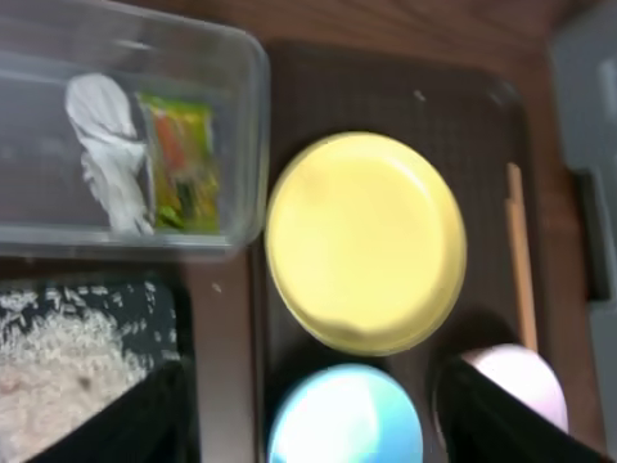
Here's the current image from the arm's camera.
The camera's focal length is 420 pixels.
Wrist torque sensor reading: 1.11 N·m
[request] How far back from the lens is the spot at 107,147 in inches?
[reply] 11.0
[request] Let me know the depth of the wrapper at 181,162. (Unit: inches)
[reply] 11.6
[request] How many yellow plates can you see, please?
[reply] There is one yellow plate.
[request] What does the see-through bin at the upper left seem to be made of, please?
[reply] It seems to be made of clear plastic.
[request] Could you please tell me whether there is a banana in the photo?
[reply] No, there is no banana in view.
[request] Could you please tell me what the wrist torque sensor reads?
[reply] The wrist torque sensor reads 1.11 N·m.
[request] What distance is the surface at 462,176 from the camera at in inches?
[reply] 16.3
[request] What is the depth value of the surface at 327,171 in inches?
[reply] 14.1
